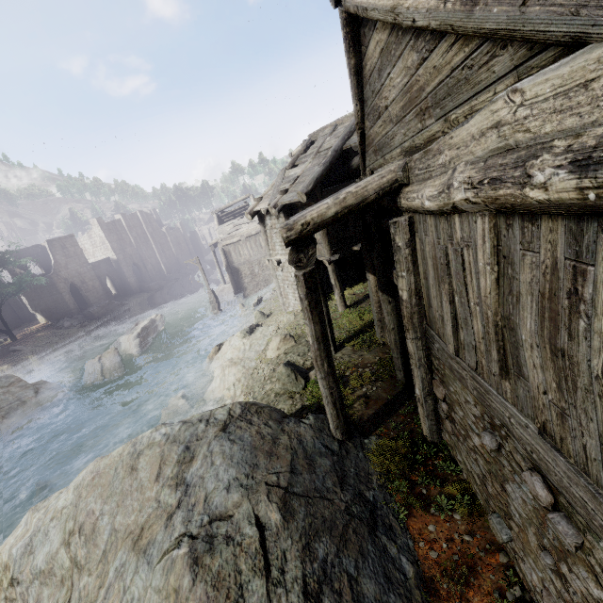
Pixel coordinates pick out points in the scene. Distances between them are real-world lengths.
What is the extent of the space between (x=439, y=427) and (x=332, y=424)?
224 cm

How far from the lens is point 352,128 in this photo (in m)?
13.8

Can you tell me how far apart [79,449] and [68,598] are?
13.0 metres

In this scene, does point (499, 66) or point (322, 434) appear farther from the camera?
point (322, 434)

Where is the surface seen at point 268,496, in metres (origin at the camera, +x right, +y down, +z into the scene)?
(-0.55, 3.27, 5.07)

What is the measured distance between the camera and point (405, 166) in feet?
15.8

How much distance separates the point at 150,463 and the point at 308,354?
682 cm

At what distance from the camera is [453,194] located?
3059 millimetres

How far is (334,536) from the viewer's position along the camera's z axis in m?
4.64

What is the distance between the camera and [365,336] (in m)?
11.7

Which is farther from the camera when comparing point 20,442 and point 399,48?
point 20,442

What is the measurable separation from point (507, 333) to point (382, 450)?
181 inches

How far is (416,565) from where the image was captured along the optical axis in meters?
4.52

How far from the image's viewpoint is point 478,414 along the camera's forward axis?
420 centimetres

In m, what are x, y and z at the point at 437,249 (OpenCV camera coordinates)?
(1.87, -0.72, 4.13)

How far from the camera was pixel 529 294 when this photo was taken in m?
2.45

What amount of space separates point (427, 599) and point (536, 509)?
2.19 m

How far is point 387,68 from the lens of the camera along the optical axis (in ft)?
14.0

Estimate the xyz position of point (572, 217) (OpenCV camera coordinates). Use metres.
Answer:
(1.72, -0.54, 1.92)

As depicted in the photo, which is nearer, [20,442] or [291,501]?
[291,501]

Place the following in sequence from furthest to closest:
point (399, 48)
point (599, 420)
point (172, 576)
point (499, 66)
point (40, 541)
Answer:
point (40, 541)
point (172, 576)
point (399, 48)
point (499, 66)
point (599, 420)

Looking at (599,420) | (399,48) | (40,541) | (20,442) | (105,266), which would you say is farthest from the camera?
(105,266)

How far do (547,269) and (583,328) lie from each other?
471 mm
